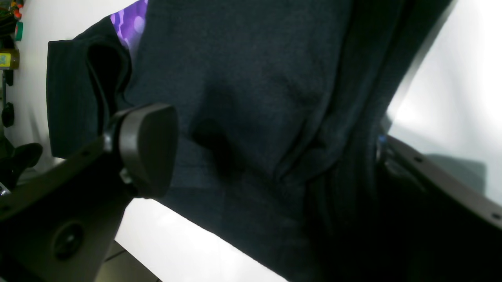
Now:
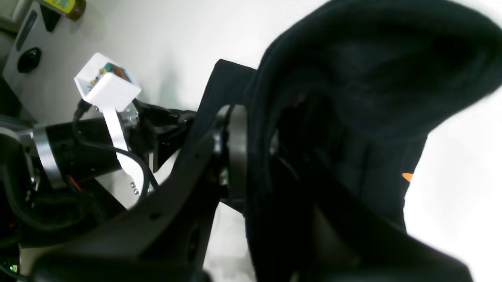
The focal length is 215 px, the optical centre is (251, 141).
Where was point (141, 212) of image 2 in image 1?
on the gripper
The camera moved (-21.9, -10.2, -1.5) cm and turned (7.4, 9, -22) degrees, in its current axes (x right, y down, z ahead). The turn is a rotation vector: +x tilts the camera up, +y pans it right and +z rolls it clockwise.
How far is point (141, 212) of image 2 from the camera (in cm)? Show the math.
Same point in image 1: it moves with the camera, so can't triangulate
Estimated depth ≈ 5.9 cm
